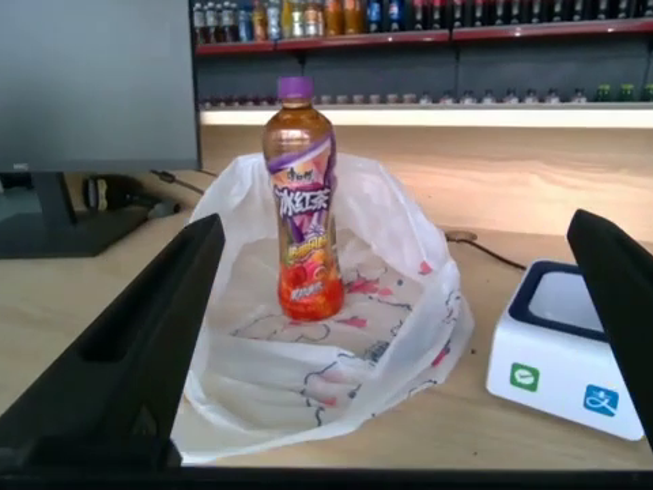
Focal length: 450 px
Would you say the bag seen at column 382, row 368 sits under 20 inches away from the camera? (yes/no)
yes
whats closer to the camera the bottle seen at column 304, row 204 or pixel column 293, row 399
pixel column 293, row 399
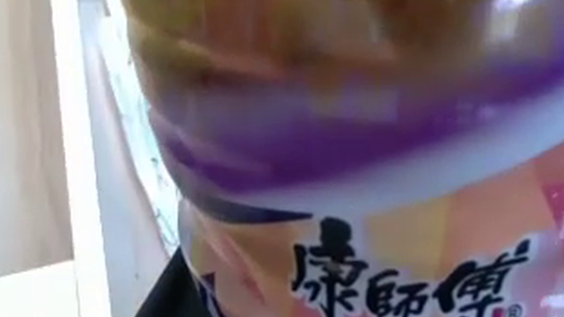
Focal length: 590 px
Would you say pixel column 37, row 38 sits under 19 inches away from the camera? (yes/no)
no
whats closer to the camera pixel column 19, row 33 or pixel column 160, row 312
pixel column 160, row 312
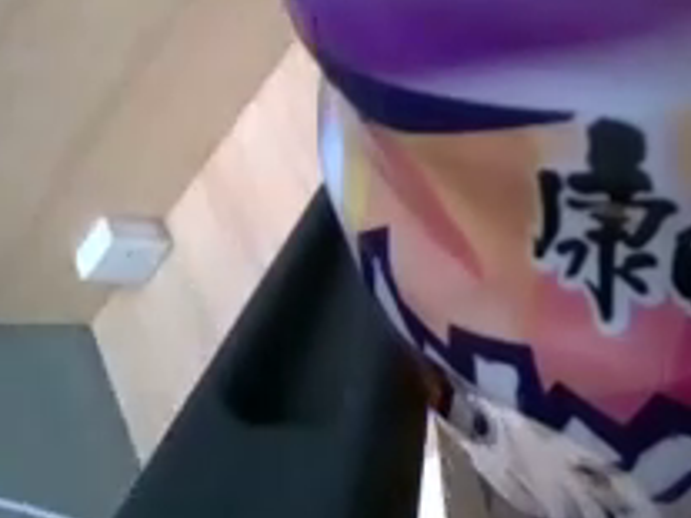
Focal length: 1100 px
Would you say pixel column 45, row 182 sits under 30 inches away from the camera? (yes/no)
no
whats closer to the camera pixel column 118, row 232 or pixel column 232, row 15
pixel column 232, row 15
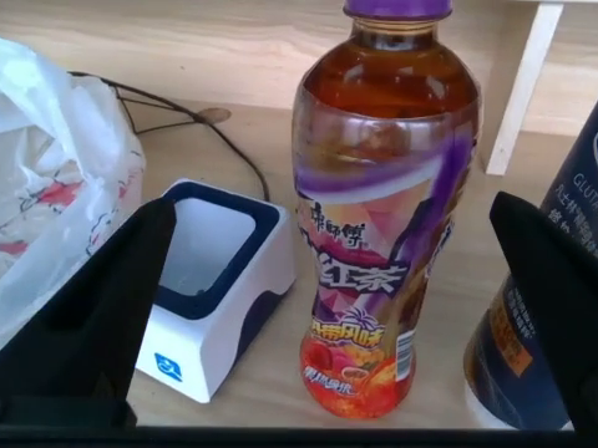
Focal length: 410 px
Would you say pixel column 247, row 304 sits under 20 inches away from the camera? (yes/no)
yes
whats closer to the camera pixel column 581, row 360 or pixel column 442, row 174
pixel column 581, row 360
